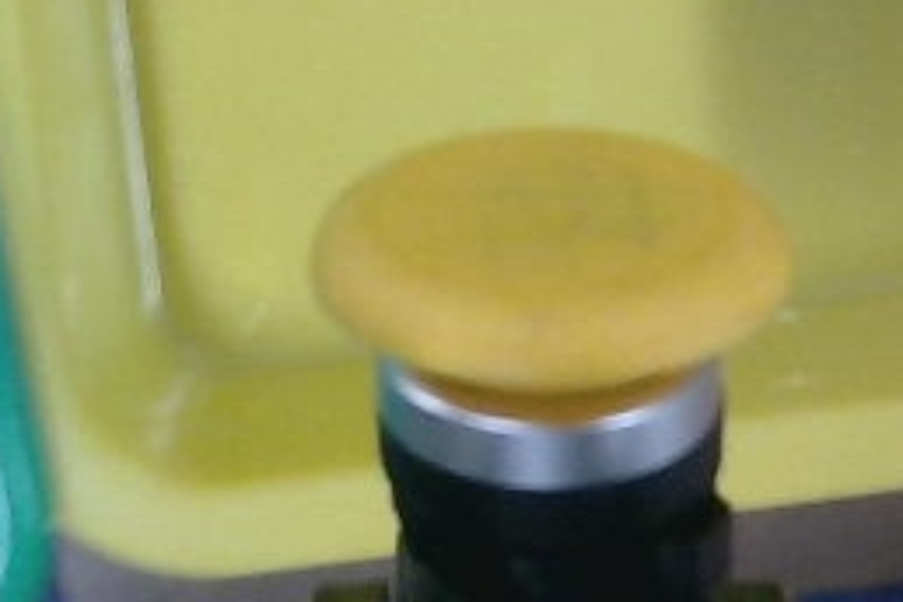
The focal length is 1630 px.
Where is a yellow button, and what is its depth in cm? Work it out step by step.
Location: (540, 257)
Edges: (316, 262), (789, 262)
Apparent span = 789 - 316 = 473 px
Physical span ≈ 4.2 cm
Depth = focal length × physical span / apparent span = 1630 × 4.2 / 473 = 14.5 cm
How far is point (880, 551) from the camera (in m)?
0.28
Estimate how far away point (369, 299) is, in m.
0.14
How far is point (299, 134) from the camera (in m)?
0.26
